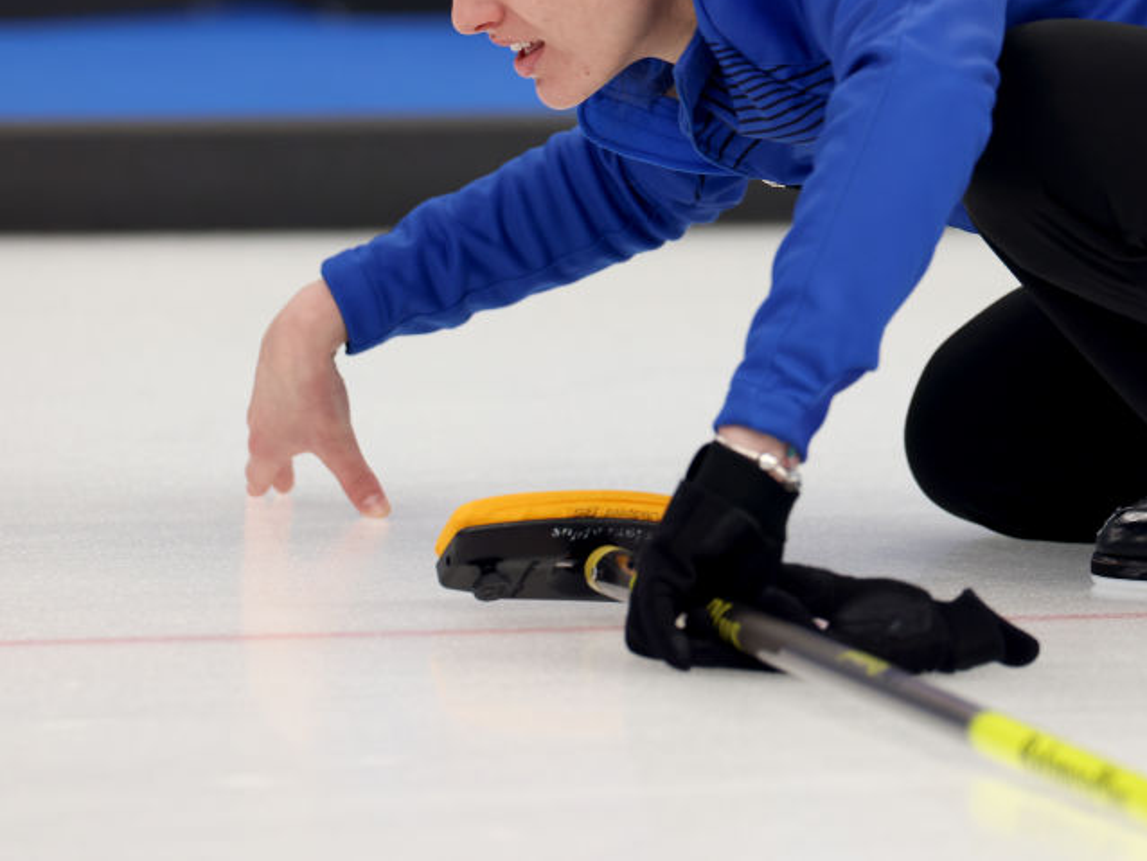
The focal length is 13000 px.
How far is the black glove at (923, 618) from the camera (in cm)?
734.1
